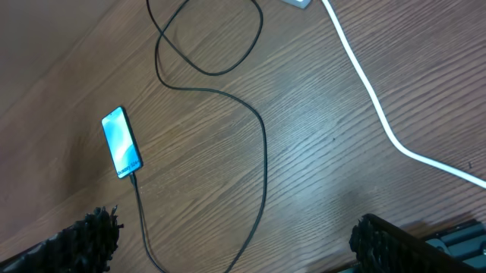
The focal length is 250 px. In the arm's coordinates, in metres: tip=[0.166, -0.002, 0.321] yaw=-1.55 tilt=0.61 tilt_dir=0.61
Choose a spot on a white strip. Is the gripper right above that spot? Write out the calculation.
White strip: pixel (446, 167)
Spot straight below the gripper: (314, 169)
Offset right in the image ≈ 0.175 m
Offset up in the image ≈ 0.009 m
Image right, in the arm's axes = (cos(yaw), sin(yaw)) = (cos(-1.55), sin(-1.55)) = (0.021, -1.000)
Image up, in the arm's axes = (-sin(yaw), cos(yaw)) = (1.000, 0.021)
Move = offset right × image right + offset up × image up = 0.175 × (0.021, -1.000) + 0.009 × (1.000, 0.021) = (0.013, -0.175) m
Target = tip + move = (0.166, -0.002) + (0.013, -0.175) = (0.179, -0.177) m
Length of the move = √(0.013² + (-0.175)²) = 0.175 m
Lined up (within 0.02 m)? 0.175 ≥ 0.02, so no
